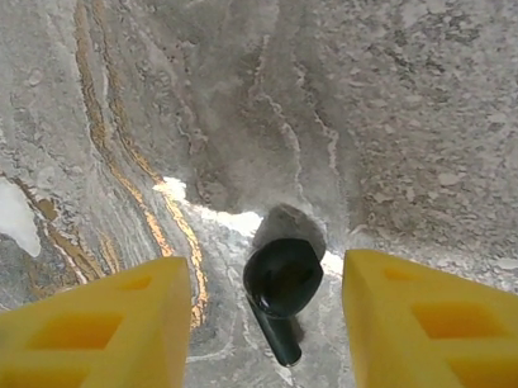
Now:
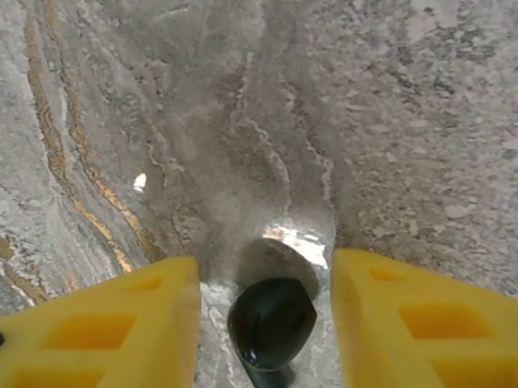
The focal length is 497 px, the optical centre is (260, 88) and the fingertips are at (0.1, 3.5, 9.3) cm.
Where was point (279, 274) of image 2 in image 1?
[290, 236]
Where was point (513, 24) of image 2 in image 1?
[495, 10]
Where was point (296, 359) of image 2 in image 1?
[305, 315]
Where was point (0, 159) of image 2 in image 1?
[49, 129]
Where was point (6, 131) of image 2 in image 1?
[55, 104]
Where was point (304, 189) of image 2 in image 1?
[313, 158]
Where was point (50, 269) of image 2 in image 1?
[88, 230]
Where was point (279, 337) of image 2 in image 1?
[288, 286]
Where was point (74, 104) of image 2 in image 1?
[114, 80]
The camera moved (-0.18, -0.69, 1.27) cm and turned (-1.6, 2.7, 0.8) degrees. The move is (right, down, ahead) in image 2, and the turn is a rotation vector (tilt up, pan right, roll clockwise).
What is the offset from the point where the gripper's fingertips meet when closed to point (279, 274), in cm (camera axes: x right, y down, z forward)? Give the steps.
Same point in image 1: (290, 236)
Lens distortion: small
With the camera's turn undone = (290, 236) rotated by (1.6, -2.7, -0.8) degrees = (268, 220)
Disparity in y = 220 − 274 = -54 px
Pixels from centre = 220 − 88 = 132 px
Depth = (focal length × move down − pixels from centre × move ahead) ÷ disparity = (497 × (-0.69) − 132 × 1.27) ÷ (-54) = (-342.93 − 167.64) ÷ (-54) = -510.57 ÷ (-54) = 9.5 cm
Right of the camera = (x − centre x) × depth ÷ focal length = (279 − 260) × 9.5 ÷ 497 = 0.4 cm
Down from the camera = (y − centre y) × depth ÷ focal length = (274 − 88) × 9.5 ÷ 497 = 3.6 cm
From the fingertips = (right, down, depth) − fingertips = (0.4, 3.6, 9.5) − (0.1, 3.5, 9.3) = (0.3, 0.1, 0.2) cm
If I closed now, would that point be between the fingertips? yes
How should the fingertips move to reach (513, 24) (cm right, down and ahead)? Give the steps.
Same point in image 1: (495, 10)
Lens distortion: small
With the camera's turn undone = (495, 10) rotated by (1.6, -2.7, -0.8) degrees = (467, -6)
Disparity in x = 467 − 513 = -46 px
Pixels from centre = 467 − 260 = 207 px
Depth = (focal length × move right − pixels from centre × move ahead) ÷ disparity = (497 × (-0.18) − 207 × 1.27) ÷ (-46) = (-89.46 − 262.89) ÷ (-46) = -352.35 ÷ (-46) = 7.7 cm
Right of the camera = (x − centre x) × depth ÷ focal length = (513 − 260) × 7.7 ÷ 497 = 3.9 cm
Down from the camera = (y − centre y) × depth ÷ focal length = (24 − 88) × 7.7 ÷ 497 = -1.0 cm
From the fingertips = (right, down, depth) − fingertips = (3.9, -1.0, 7.7) − (0.1, 3.5, 9.3) = (3.8, -4.5, -1.6) cm
If I closed now, would that point be between the fingertips? no
